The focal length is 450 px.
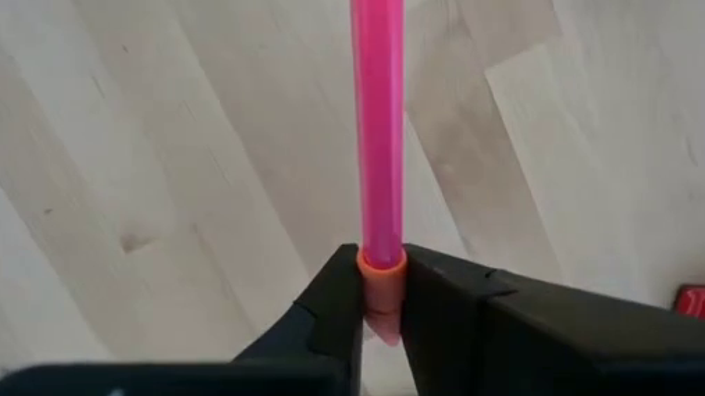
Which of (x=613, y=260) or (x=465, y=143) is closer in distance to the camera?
(x=465, y=143)

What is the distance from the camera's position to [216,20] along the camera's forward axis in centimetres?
24.1

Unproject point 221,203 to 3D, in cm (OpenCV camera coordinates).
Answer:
(-7.8, 0.3, 26.4)

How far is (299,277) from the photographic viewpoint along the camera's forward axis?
0.907 ft

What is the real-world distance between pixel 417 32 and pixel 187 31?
5.02 inches

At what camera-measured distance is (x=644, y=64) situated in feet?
0.850

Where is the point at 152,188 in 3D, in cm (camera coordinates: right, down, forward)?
(-11.9, -0.6, 25.9)

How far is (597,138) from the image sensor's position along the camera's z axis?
0.267 m

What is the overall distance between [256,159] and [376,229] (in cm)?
18.7

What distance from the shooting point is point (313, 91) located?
25.2 cm

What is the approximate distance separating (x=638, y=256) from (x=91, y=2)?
355 millimetres

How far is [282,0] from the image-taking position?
241 millimetres

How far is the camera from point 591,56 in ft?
0.841

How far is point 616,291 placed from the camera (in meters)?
0.290

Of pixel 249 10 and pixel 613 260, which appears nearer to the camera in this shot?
pixel 249 10

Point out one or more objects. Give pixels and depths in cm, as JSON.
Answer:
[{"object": "thin pink stick", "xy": [376, 97], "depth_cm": 7.3}]

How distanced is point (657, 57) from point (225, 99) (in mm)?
246
